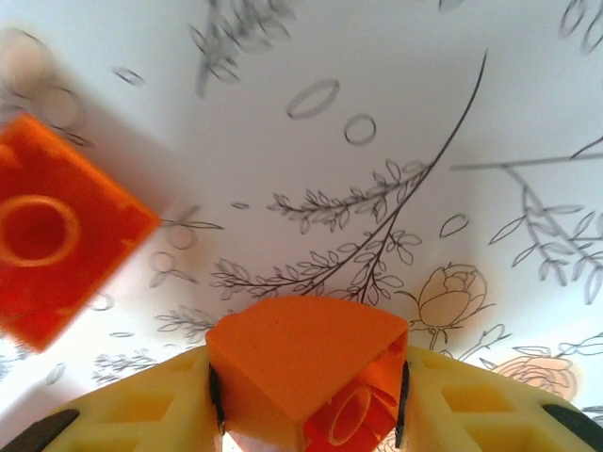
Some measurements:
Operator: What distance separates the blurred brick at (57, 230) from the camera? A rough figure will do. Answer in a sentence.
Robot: Seen from the camera, the blurred brick at (57, 230) lies at a depth of 0.07 meters.
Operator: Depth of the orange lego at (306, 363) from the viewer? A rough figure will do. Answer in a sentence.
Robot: The camera is separated from the orange lego at (306, 363) by 0.07 meters.
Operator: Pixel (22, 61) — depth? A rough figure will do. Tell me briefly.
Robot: By my estimate, pixel (22, 61) is 0.07 meters from the camera.
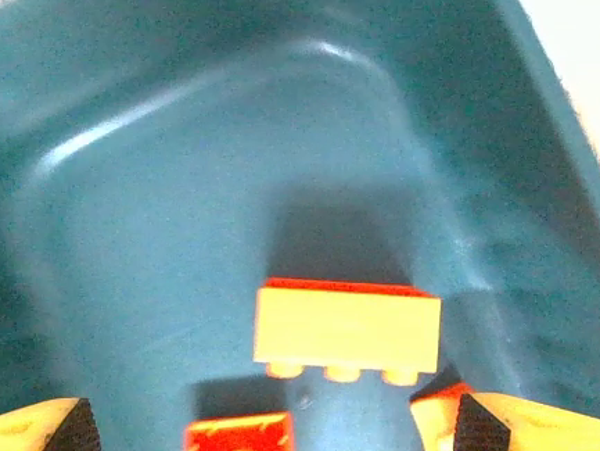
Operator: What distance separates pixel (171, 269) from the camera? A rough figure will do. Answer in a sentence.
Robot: Seen from the camera, pixel (171, 269) lies at a depth of 0.17 meters.
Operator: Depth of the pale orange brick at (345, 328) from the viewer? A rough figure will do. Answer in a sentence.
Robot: The camera is separated from the pale orange brick at (345, 328) by 0.14 meters.
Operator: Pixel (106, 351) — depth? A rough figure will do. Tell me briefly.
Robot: By my estimate, pixel (106, 351) is 0.17 meters from the camera.
